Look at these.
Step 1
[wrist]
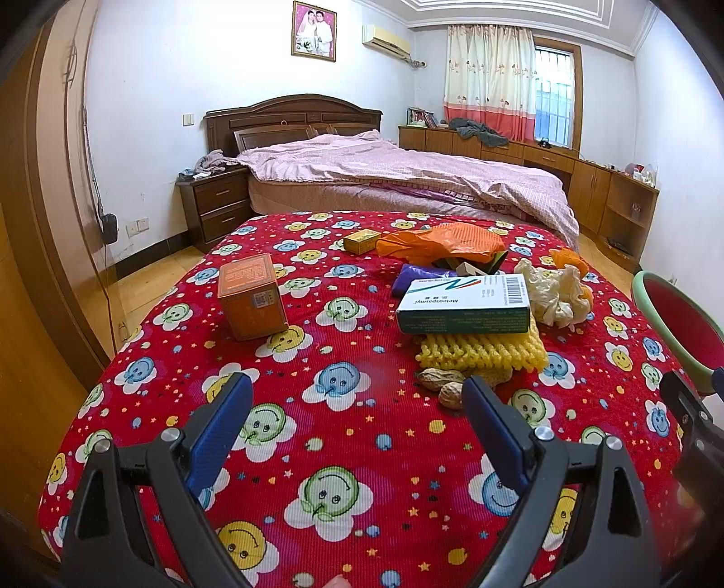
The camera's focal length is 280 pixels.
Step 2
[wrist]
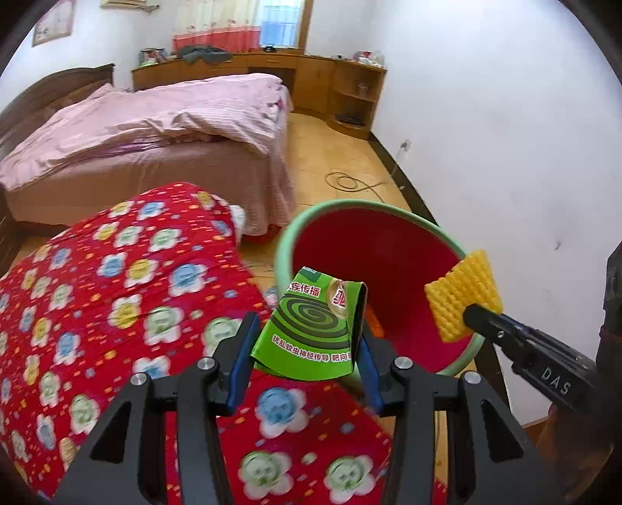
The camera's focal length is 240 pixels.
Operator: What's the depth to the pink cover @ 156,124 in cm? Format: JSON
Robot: {"value_cm": 62.6}
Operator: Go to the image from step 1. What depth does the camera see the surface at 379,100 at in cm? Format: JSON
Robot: {"value_cm": 276.7}
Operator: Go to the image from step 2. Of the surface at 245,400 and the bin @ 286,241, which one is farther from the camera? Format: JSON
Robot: {"value": "bin @ 286,241"}
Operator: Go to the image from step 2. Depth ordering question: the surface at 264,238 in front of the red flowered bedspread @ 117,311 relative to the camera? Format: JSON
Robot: {"value": false}
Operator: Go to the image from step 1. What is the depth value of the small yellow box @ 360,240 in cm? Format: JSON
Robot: {"value_cm": 31.4}
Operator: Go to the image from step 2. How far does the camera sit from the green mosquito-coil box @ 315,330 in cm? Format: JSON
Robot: {"value_cm": 10.4}
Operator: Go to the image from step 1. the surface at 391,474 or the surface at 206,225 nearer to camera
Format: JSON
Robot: {"value": "surface at 391,474"}
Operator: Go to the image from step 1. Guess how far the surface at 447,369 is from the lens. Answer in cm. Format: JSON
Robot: {"value_cm": 16.0}
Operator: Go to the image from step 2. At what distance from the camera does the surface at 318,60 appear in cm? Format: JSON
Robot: {"value_cm": 204.0}
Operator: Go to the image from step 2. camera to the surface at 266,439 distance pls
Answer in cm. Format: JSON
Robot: {"value_cm": 12.9}
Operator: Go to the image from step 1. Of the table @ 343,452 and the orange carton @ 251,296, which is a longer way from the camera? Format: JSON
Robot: {"value": "orange carton"}
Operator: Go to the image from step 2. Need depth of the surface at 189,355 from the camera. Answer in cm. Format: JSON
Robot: {"value_cm": 16.1}
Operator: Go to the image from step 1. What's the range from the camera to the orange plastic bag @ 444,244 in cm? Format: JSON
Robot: {"value_cm": 23.6}
